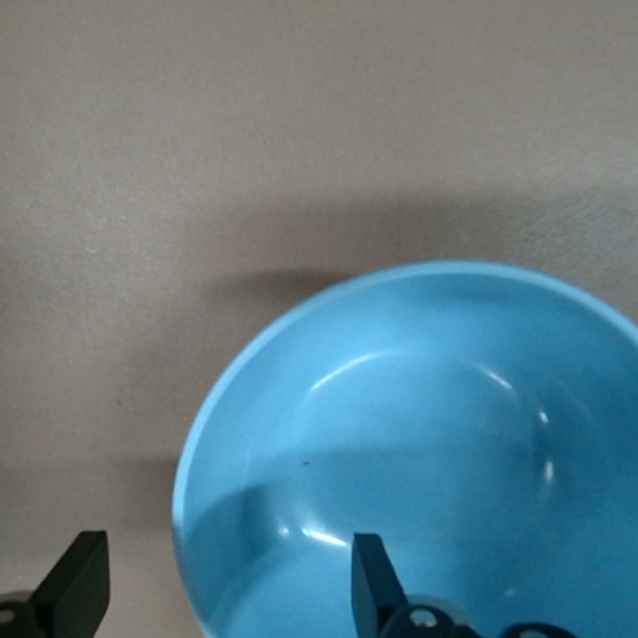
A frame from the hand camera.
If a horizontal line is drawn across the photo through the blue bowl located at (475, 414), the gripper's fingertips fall below it.
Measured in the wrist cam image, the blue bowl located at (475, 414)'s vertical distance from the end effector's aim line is 4.3 centimetres up.
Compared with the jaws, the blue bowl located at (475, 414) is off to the right.
